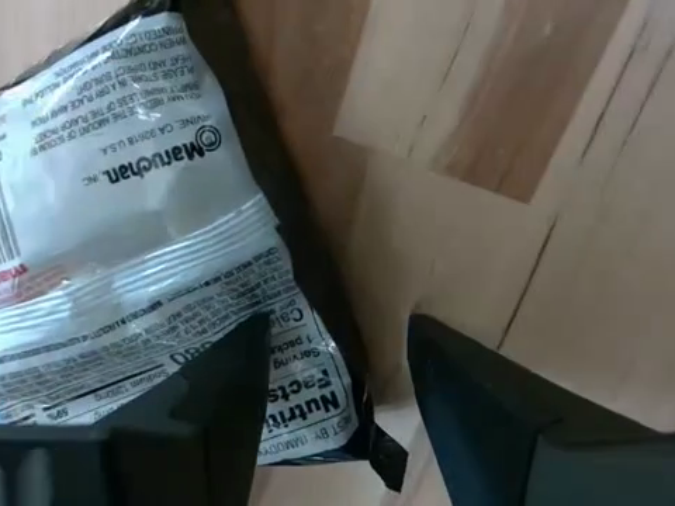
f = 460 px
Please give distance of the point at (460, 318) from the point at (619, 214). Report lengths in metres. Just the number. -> 0.035
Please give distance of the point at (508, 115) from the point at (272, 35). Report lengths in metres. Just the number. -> 0.049
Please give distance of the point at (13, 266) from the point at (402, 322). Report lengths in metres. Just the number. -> 0.086
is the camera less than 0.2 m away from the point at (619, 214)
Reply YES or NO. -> YES
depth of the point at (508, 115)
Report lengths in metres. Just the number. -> 0.084
